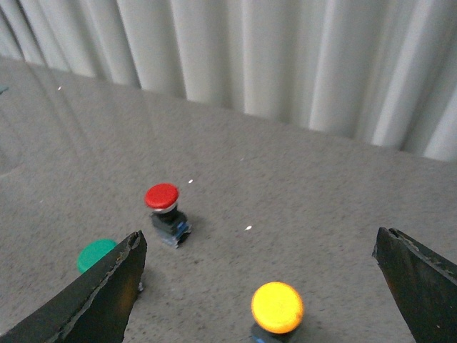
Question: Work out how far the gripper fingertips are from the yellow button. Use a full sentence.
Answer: The yellow button is located 5.6 inches from the end effector's fingertips.

